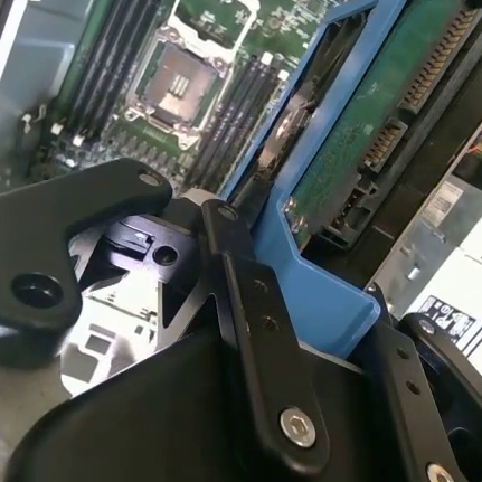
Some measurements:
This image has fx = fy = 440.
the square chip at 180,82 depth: 41.5cm
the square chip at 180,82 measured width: 5.0cm
